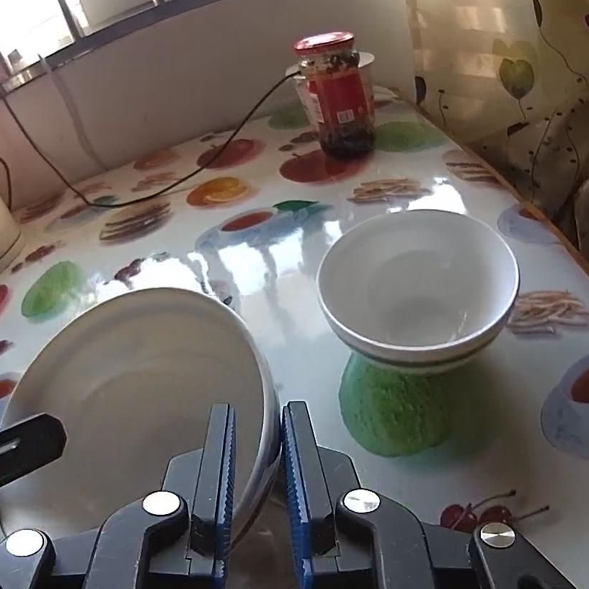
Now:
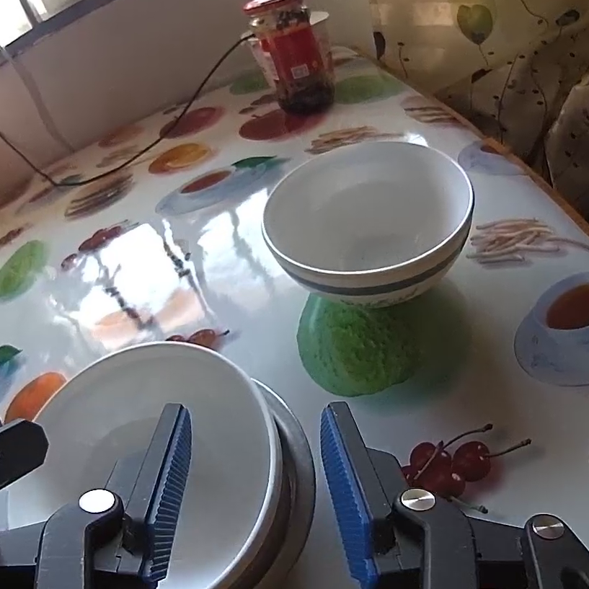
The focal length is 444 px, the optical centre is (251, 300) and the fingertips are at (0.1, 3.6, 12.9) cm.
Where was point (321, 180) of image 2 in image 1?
[373, 244]
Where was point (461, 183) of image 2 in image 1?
[508, 263]
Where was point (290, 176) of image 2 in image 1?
[343, 238]
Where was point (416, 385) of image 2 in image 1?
[449, 450]
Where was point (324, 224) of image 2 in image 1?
[375, 291]
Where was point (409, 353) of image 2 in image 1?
[444, 418]
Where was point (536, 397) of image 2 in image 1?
[556, 467]
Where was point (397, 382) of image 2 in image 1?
[432, 446]
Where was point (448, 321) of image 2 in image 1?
[481, 390]
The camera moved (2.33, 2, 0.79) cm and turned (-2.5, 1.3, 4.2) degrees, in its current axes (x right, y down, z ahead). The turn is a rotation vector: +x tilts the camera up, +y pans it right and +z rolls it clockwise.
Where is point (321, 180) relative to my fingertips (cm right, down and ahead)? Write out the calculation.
Same point in image 1: (373, 244)
Lens distortion: small
Corrected for the turn = (373, 244) rotated by (2.5, -1.3, -4.2) degrees = (358, 216)
Shift in x = 358 - 321 = 37 px
Pixels from centre = 358 - 251 = 107 px
Depth = (focal length * move right - pixels from centre * move ahead) / shift = (444 * 2.33 - 107 * 0.79) / 37 = (1034.52 - 84.53) / 37 = 949.99 / 37 = 25.7 cm
Right of the camera ~ 4.2 cm
Down from the camera ~ -7.1 cm
From the fingertips = (right, down, depth) - fingertips = (4.2, -7.1, 25.7) - (0.1, 3.6, 12.9) = (4.1, -10.7, 12.8) cm
Would the fingertips close on that exact spot? no
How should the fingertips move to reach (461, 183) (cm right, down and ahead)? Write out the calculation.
Same point in image 1: (508, 263)
Lens distortion: too large to triangulate
Estimated depth ~ 20.2 cm
Right of the camera ~ 10.7 cm
Down from the camera ~ -5.9 cm
From the fingertips = (right, down, depth) - fingertips = (10.7, -5.9, 20.2) - (0.1, 3.6, 12.9) = (10.6, -9.5, 7.3) cm
Would the fingertips close on that exact spot? no
